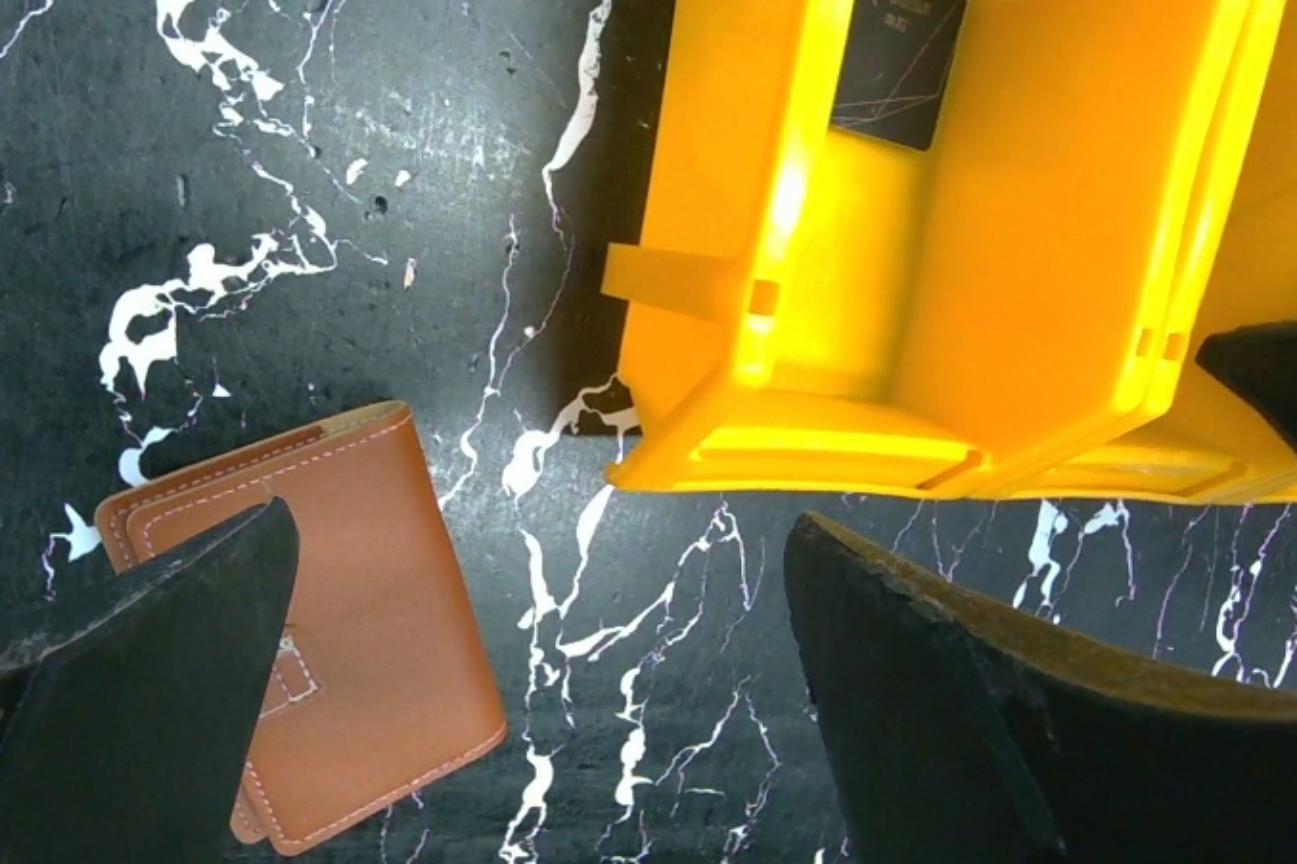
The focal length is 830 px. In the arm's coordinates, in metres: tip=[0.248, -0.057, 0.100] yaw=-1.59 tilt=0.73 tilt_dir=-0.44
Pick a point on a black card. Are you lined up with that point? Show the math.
Black card: at (903, 37)
Spot straight below the gripper: (428, 421)
Gap right in the picture ≈ 0.148 m
Gap up in the picture ≈ 0.111 m
Picture right, in the arm's axes = (cos(yaw), sin(yaw)) = (cos(-1.59), sin(-1.59)) = (-0.019, -1.000)
Picture up, in the arm's axes = (-sin(yaw), cos(yaw)) = (1.000, -0.019)
Move = gap right · picture right + gap up · picture up = 0.148 · (-0.019, -1.000) + 0.111 · (1.000, -0.019) = (0.108, -0.150) m
New position = tip + move = (0.248, -0.057) + (0.108, -0.150) = (0.356, -0.207) m
Distance to move = √(0.108² + (-0.150)²) = 0.185 m
Lined up (within 0.02 m)? 0.185 ≥ 0.02, so no
